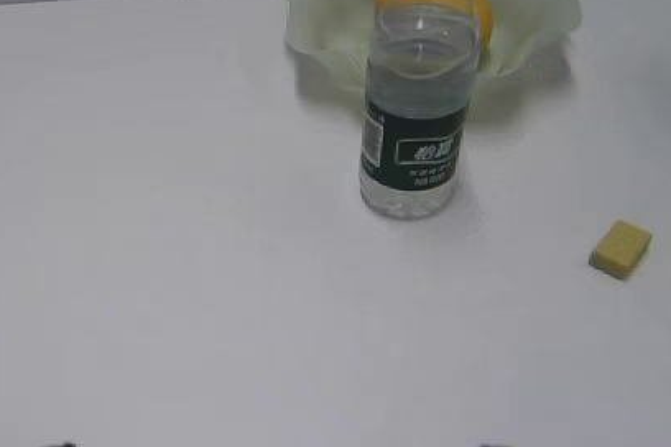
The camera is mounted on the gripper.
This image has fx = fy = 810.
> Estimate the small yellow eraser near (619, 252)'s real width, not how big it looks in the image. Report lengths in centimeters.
approx. 2.2cm
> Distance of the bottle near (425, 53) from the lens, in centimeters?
approx. 41.7cm
